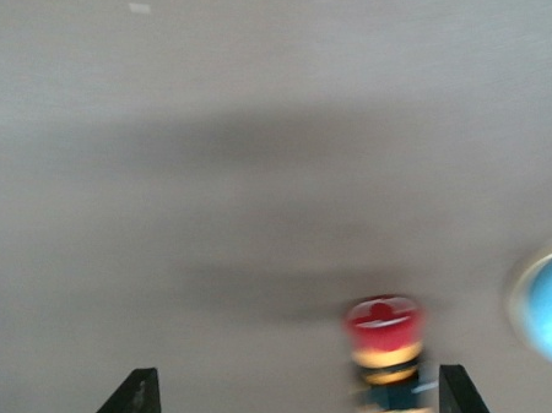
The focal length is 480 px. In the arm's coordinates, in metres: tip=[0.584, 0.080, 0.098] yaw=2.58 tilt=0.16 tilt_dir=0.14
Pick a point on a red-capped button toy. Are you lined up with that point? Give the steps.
Red-capped button toy: at (384, 378)
Where the gripper would land: (332, 267)
Gap right in the picture ≈ 0.029 m
Gap up in the picture ≈ -0.052 m
Picture right, in the arm's axes = (cos(yaw), sin(yaw)) = (cos(2.58), sin(2.58)) = (-0.846, 0.533)
Picture up, in the arm's axes = (-sin(yaw), cos(yaw)) = (-0.533, -0.846)
Move = gap right × picture right + gap up × picture up = 0.029 × (-0.846, 0.533) + (-0.052) × (-0.533, -0.846) = (0.003, 0.059) m
New position = tip + move = (0.584, 0.080) + (0.003, 0.059) = (0.587, 0.139) m
Length of the move = √(0.003² + 0.059²) = 0.059 m
Lined up (within 0.02 m)? 0.059 ≥ 0.02, so no
